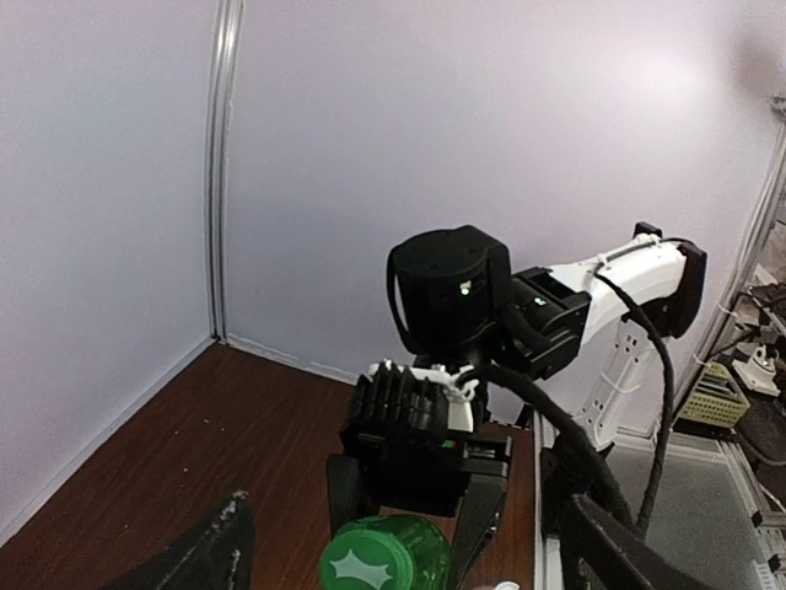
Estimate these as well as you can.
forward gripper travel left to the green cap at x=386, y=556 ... 10 mm
